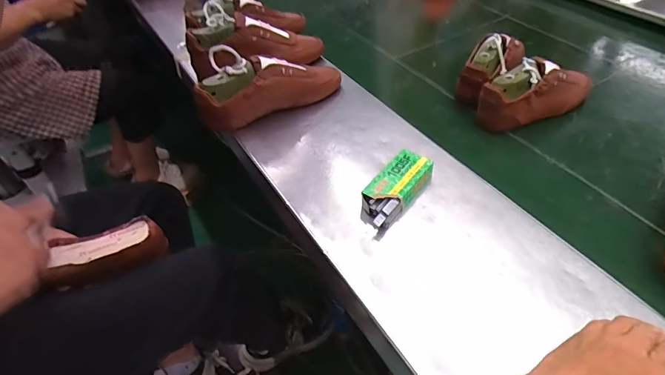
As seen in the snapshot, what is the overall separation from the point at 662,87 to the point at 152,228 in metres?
0.97

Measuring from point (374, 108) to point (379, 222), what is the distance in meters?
0.25

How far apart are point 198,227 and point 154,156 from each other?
0.31 meters

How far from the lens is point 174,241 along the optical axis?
3.192 feet

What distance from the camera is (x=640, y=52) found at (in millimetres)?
883

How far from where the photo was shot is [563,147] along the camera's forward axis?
0.67m

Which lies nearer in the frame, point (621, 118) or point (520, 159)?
point (520, 159)

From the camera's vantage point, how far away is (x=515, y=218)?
20.49 inches

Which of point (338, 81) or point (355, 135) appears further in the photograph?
point (338, 81)

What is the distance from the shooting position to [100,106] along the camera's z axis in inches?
47.42

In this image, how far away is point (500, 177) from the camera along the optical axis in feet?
2.04

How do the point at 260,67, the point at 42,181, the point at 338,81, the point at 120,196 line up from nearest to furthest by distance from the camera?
1. the point at 260,67
2. the point at 338,81
3. the point at 120,196
4. the point at 42,181

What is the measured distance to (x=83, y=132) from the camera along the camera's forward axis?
1.22m

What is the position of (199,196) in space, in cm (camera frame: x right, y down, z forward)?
(-48.5, 3.4, 150.4)

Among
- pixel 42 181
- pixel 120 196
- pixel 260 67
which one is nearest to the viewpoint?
pixel 260 67

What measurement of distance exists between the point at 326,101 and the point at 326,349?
758mm

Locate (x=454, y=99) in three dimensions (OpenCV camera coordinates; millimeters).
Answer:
(235, -169, 794)

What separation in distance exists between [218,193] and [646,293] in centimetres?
133.9

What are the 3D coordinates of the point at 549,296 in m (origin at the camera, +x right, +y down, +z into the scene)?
(0.240, 0.120, 0.457)

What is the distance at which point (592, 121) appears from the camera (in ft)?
2.35

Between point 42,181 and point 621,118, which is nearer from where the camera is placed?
point 621,118

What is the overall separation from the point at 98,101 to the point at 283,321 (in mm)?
794

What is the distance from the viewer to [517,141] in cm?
68.5
